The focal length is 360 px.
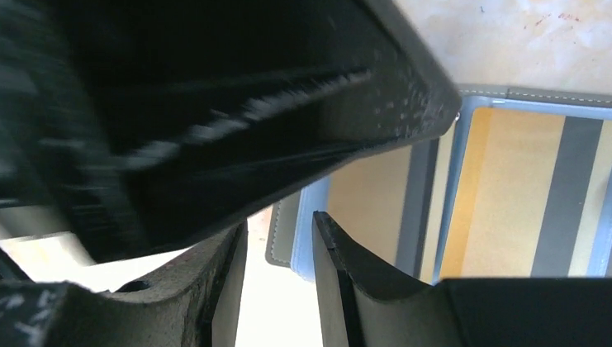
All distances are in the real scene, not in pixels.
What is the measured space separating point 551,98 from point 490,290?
0.546 ft

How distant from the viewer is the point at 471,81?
175mm

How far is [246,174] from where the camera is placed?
7.1cm

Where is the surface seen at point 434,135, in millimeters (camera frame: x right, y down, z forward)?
(32, -10, 90)

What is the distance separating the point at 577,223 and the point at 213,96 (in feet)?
0.525

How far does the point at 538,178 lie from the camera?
0.510 feet

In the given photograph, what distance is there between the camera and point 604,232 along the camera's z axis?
0.147 meters

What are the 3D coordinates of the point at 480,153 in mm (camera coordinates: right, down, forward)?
(79, -9, 165)

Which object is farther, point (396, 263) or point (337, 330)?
point (396, 263)

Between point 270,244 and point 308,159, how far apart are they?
142mm

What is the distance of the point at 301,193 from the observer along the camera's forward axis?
0.666 feet

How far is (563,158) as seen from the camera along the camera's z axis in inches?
5.98

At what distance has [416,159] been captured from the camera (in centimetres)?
17.7

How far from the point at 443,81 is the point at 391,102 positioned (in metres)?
0.013

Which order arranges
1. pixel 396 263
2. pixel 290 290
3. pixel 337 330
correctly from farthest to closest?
1. pixel 290 290
2. pixel 396 263
3. pixel 337 330

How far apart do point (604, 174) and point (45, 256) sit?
1.209 ft

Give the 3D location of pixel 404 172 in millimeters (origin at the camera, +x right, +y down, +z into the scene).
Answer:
(50, -1, 185)

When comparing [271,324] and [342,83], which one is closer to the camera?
[342,83]

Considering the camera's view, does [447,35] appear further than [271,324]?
No

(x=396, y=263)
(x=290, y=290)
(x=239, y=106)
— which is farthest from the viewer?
(x=290, y=290)

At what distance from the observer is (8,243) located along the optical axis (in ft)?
0.987

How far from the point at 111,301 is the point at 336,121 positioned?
51 millimetres

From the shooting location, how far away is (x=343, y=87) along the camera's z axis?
6.8cm
